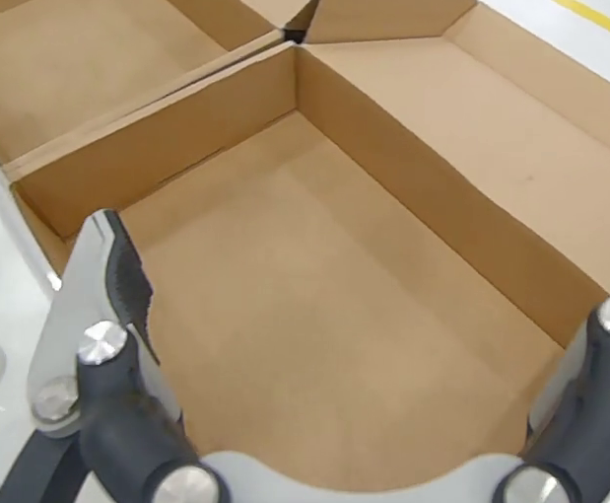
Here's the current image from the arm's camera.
Question: Compare the depth of the point at [138, 468] and the point at [209, 233]; which is closer to the camera?
1: the point at [209, 233] 2: the point at [138, 468]
Answer: 2

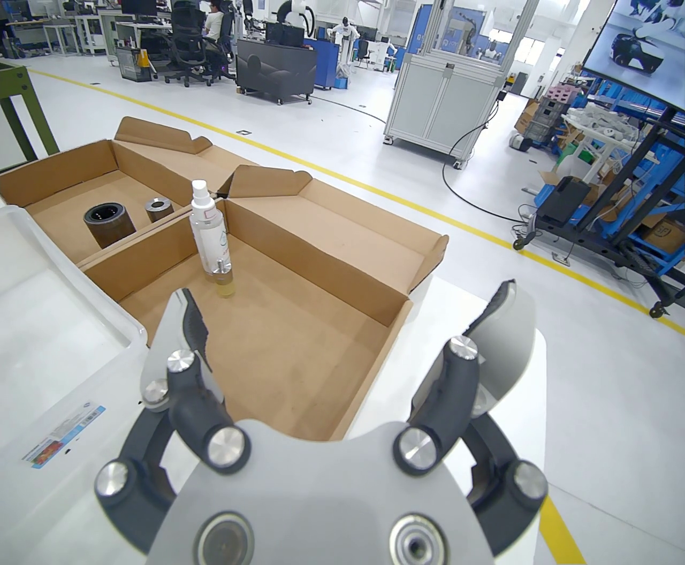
Question: Compare the depth of the point at [455, 66] and the point at [282, 17]; which is closer to the camera?
1: the point at [282, 17] 2: the point at [455, 66]
Answer: 2

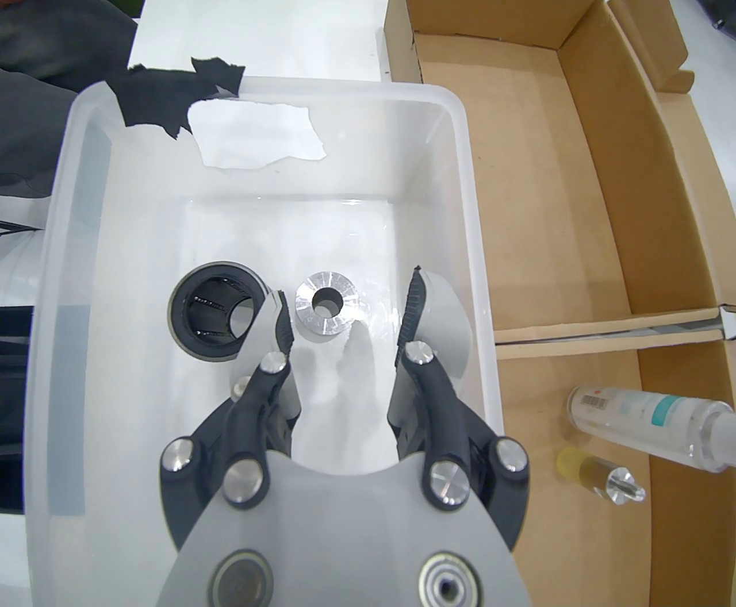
Question: Compare the depth of the point at [241, 90] and the point at [250, 360]; which is closer to the camera?
1: the point at [241, 90] 2: the point at [250, 360]
Answer: 2

